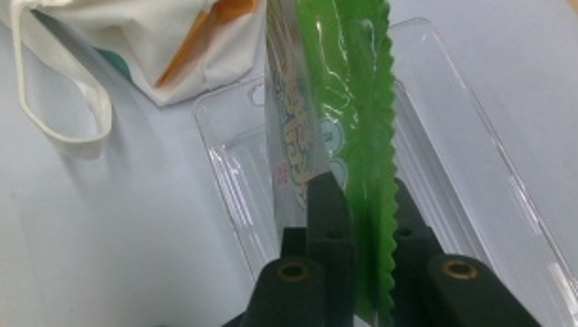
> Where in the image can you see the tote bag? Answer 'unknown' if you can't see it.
(x=133, y=12)
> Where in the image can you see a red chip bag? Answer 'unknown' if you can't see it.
unknown
